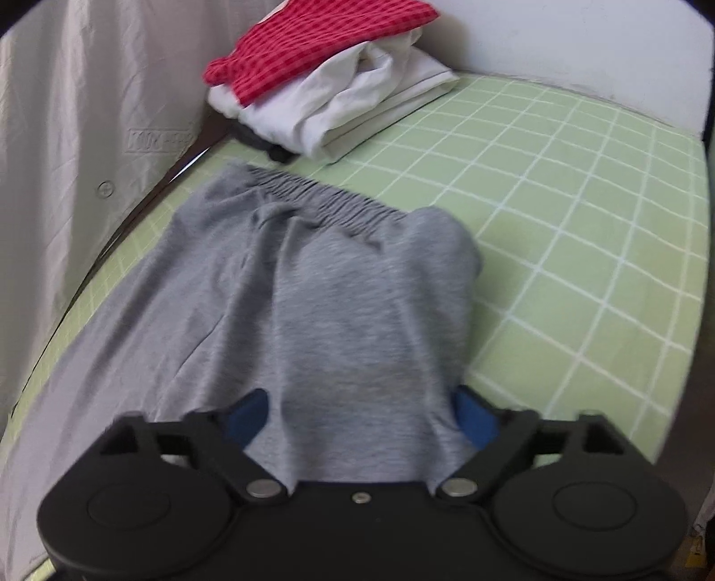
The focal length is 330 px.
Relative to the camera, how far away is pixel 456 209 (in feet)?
0.746

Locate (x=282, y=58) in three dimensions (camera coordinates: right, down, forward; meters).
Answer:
(-0.088, -0.264, 0.272)

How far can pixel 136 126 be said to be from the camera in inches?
14.30

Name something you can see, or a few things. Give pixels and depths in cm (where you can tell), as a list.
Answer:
- red checked garment [312,45]: 26.8 cm
- white wall [581,45]
- sweatpants [312,291]
- sheet [581,223]: 18.6 cm

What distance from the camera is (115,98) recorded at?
313 mm

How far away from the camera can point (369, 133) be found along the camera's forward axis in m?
0.319

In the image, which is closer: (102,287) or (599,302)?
(599,302)

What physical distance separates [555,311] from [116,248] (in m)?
0.609

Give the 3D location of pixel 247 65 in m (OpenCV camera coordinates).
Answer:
(-0.134, -0.276, 0.286)

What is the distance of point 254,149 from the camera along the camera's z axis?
0.423 metres

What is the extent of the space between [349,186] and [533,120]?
19.9 cm

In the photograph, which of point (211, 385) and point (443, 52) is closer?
point (211, 385)

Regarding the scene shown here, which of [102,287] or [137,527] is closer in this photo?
[137,527]

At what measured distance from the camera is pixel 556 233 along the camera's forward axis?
0.619 feet

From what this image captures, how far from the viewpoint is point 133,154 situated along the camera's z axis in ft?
1.268

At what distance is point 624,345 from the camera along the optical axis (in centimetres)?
13.8

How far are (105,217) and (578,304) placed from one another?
0.617 metres

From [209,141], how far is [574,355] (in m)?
0.618
